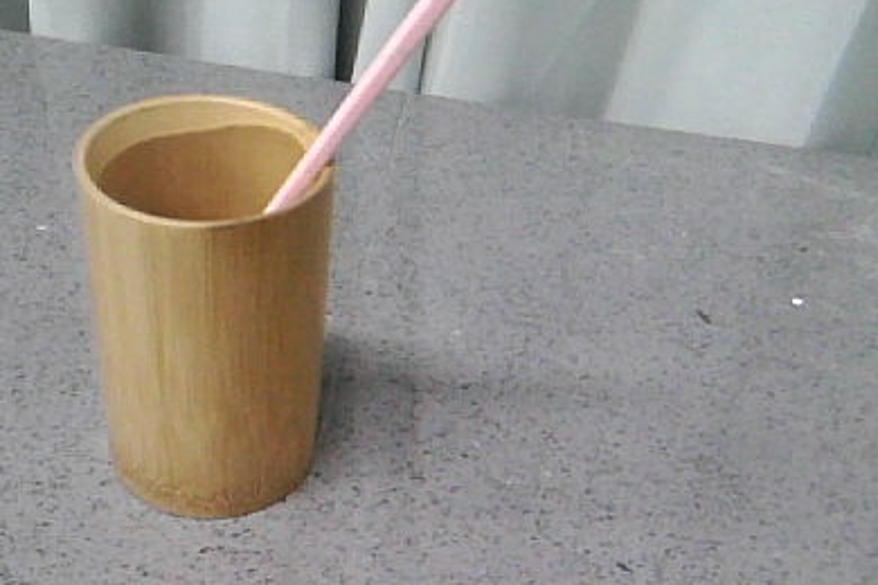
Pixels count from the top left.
The camera sees the bamboo holder at pixel <208, 289> at a depth of 33.7 cm.
From the image, the width of the bamboo holder at pixel <208, 289> is estimated at 7.4 cm.
The longest measurement of the bamboo holder at pixel <208, 289> is around 14.7 cm.
